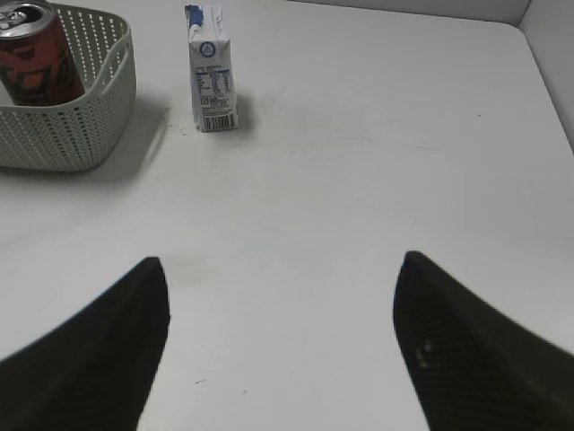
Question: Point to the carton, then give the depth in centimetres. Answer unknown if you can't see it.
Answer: (212, 67), 40.4 centimeters

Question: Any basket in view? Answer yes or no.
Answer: yes

